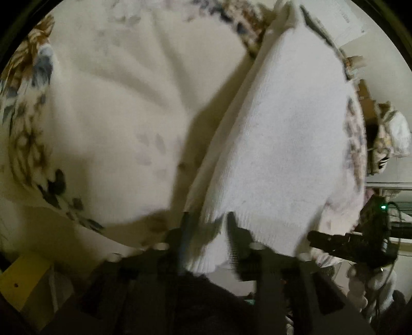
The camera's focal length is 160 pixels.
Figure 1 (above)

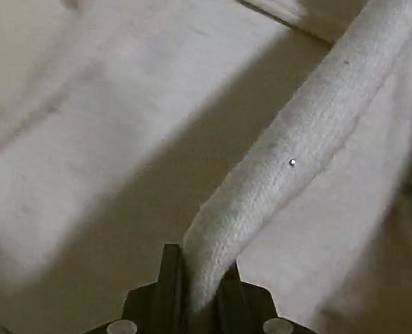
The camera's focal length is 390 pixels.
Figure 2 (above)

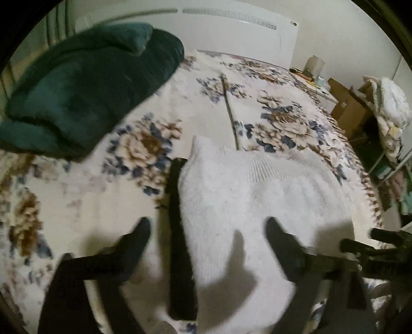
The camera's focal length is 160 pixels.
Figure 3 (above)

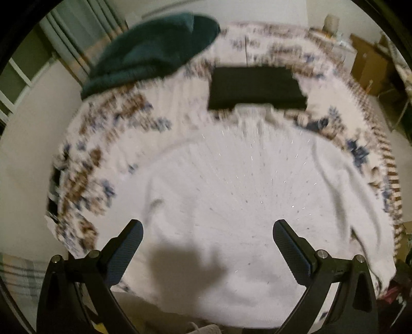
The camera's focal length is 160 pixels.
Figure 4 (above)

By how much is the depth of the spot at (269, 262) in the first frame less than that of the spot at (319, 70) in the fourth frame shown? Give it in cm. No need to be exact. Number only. 38
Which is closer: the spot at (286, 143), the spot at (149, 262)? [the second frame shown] spot at (286, 143)
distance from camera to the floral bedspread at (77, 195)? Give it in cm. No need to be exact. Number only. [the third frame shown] 21
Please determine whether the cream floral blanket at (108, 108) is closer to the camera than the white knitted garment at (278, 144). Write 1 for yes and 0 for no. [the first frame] 1
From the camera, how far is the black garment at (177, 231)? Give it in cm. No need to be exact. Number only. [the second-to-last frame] 18
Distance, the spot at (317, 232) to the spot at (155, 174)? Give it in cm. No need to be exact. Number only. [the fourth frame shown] 43
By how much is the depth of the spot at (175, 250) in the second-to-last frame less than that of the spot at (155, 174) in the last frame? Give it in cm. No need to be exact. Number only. 23
